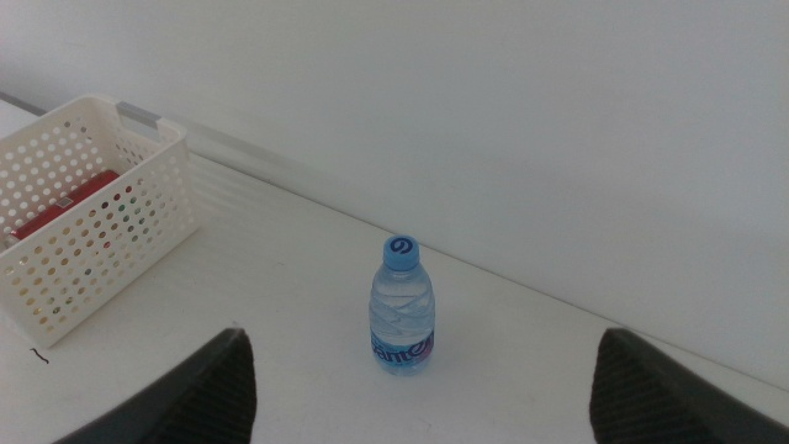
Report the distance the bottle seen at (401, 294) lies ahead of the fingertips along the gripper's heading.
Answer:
0.34 m from the fingertips.
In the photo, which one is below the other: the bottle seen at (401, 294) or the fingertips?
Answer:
In the photo, the fingertips are below the bottle seen at (401, 294).
